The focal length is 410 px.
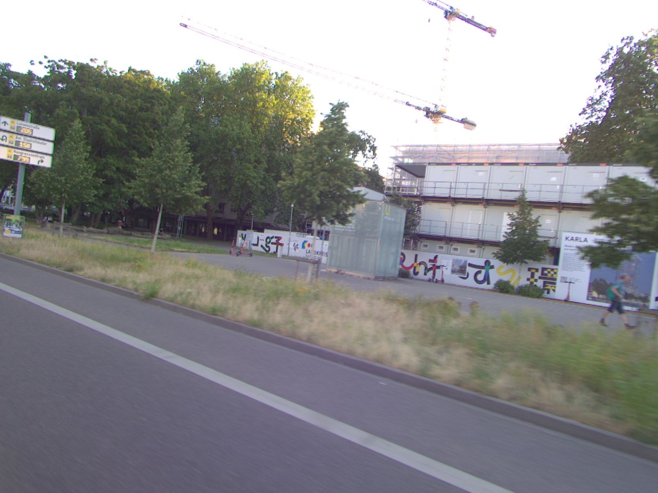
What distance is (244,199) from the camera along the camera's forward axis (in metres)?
52.4

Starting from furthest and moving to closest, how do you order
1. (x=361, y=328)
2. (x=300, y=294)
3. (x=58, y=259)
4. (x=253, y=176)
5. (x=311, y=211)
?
(x=253, y=176), (x=58, y=259), (x=311, y=211), (x=300, y=294), (x=361, y=328)

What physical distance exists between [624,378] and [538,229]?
74.8 ft

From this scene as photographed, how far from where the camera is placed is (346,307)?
29.0 feet

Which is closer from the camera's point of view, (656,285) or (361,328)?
(361,328)

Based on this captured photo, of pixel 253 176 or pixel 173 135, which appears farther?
pixel 253 176

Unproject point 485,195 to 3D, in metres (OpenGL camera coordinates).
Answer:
(11.43, 3.58, -28.92)

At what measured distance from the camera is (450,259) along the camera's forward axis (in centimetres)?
2862

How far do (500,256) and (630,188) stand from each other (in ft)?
67.4

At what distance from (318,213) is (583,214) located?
21083mm

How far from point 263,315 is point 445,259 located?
76.2 ft

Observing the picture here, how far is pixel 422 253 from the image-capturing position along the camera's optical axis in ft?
98.6

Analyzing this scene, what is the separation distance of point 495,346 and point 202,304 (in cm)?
555

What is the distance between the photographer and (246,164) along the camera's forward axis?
5006 centimetres

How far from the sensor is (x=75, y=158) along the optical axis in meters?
23.1

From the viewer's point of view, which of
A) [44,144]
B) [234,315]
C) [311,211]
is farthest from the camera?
[44,144]

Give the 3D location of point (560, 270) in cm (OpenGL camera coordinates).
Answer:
(1441, -145, -2429)

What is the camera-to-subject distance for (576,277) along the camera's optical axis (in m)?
23.7

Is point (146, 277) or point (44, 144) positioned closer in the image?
point (146, 277)

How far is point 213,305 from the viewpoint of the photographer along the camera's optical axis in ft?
26.9

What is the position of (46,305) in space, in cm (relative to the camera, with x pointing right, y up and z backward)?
(-498, -102, -750)

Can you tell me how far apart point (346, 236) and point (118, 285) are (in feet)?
47.8

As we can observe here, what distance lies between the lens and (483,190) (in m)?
28.9
